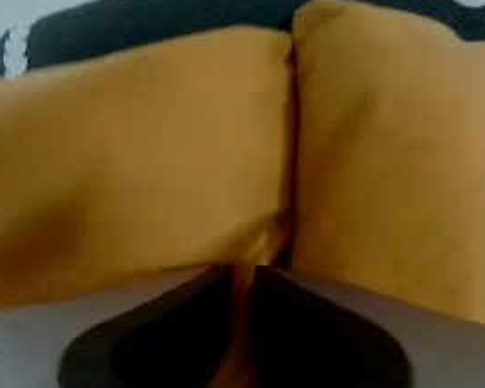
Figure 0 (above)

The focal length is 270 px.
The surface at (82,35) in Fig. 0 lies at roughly nineteen centimetres from the camera.
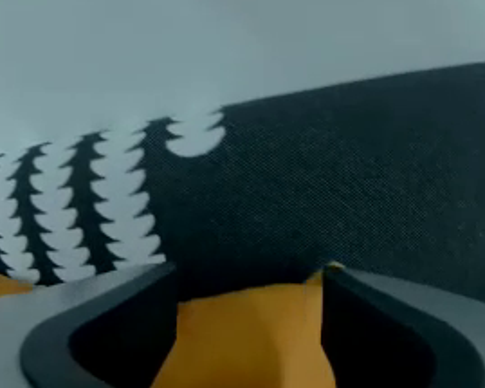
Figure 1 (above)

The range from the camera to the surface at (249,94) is twenty-five centimetres.
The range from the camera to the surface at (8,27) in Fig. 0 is twenty-five centimetres.
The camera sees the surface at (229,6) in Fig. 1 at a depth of twenty centimetres.
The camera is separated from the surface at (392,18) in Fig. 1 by twenty-one centimetres.
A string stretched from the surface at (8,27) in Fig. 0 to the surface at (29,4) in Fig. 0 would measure five centimetres.
